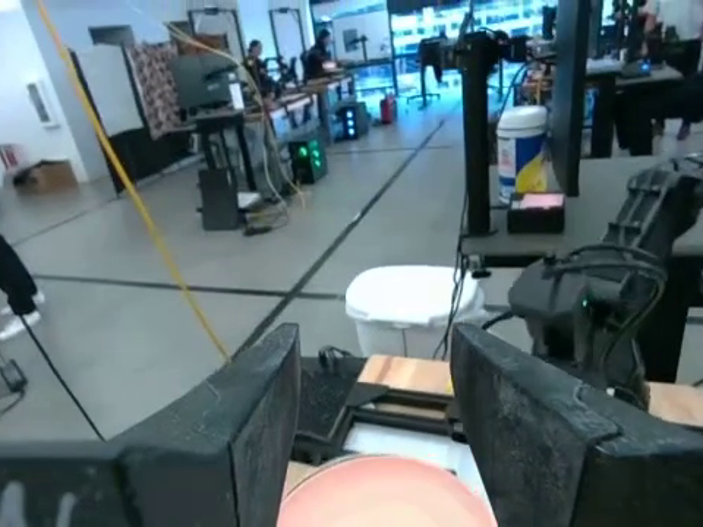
closer: point (191, 223) or point (201, 66) = point (201, 66)
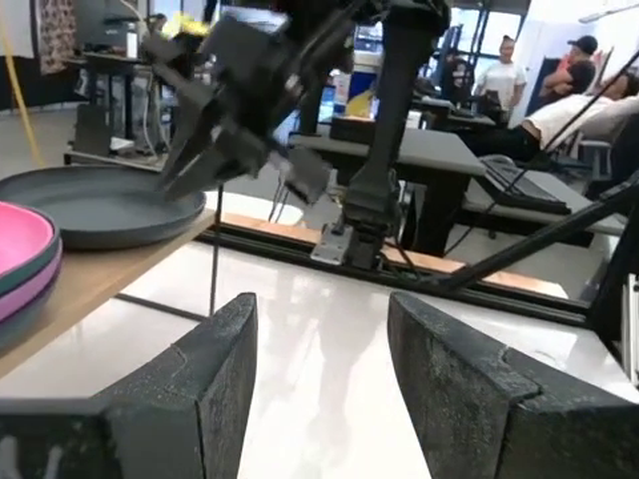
closer: point (495, 197) or point (349, 108) = point (495, 197)
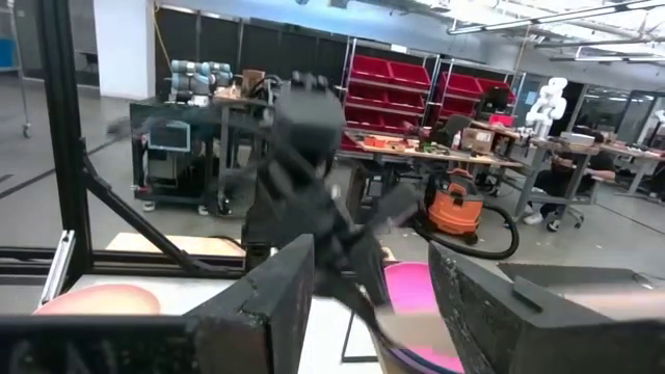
closer: point (95, 62) or point (186, 124) = point (186, 124)
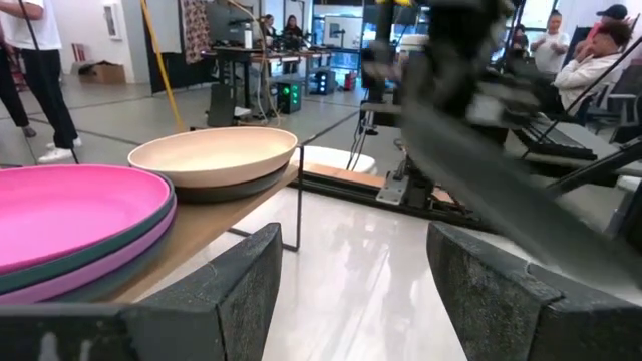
closer: point (217, 54) or point (288, 107) = point (217, 54)
